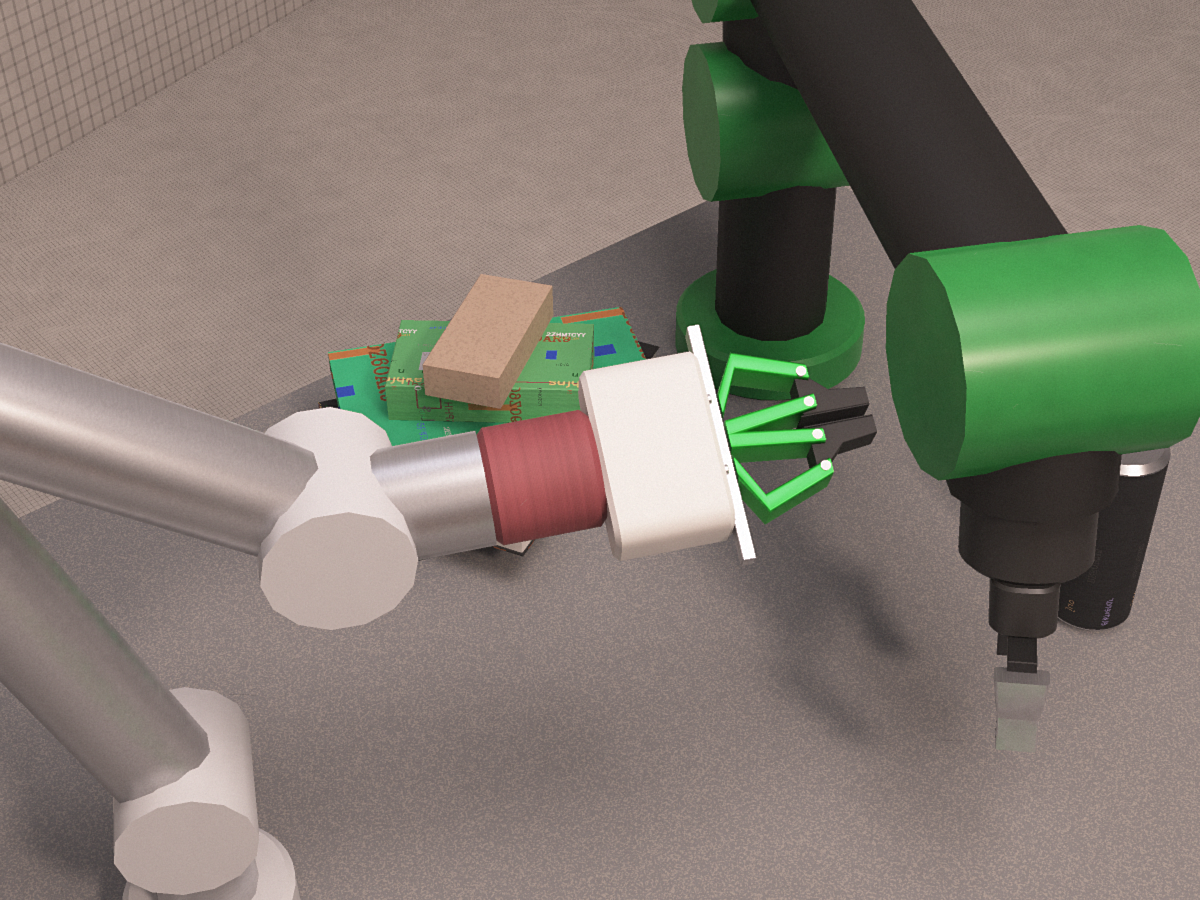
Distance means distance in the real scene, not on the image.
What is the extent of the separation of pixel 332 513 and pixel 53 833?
362 mm

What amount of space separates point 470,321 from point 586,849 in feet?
1.178

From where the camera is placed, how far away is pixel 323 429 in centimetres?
76.4

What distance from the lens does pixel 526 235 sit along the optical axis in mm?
3105

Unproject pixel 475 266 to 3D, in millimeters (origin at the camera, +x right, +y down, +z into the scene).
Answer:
(-218, -322, 3029)

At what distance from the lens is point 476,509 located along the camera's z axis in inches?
29.53

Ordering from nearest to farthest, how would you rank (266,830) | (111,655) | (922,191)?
(111,655)
(922,191)
(266,830)

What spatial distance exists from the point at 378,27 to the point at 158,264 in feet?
3.193

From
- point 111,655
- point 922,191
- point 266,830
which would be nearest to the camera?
point 111,655

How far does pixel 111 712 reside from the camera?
769mm

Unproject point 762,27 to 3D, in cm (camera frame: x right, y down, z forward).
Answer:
(10.5, -27.2, 111.4)

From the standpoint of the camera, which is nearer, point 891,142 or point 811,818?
point 891,142

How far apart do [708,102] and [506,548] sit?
325 millimetres

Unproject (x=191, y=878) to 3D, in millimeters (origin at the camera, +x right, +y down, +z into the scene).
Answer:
(-196, 206, 831)

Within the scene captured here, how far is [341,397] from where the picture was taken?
1.156 metres

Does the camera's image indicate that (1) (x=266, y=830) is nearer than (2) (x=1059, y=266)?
No

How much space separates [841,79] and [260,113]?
8.821ft

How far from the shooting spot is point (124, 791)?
80.1cm

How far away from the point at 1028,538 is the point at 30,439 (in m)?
0.455

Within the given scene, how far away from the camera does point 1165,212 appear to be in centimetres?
314.1

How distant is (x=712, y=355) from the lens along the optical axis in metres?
1.249

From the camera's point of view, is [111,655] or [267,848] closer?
[111,655]

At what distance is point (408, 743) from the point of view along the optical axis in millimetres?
1011
